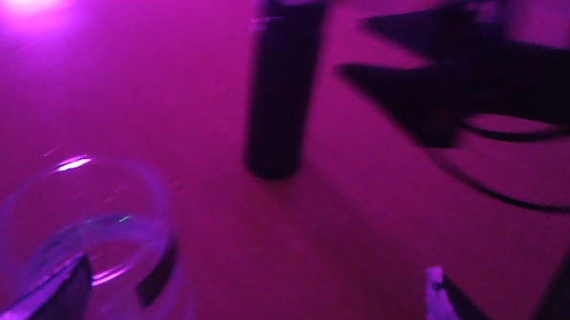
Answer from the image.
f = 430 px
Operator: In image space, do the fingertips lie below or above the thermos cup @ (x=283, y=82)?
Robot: below
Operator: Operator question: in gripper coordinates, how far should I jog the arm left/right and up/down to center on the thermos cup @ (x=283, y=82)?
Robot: left 0.3 inches; down 3.9 inches
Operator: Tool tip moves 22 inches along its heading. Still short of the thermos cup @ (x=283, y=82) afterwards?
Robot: no
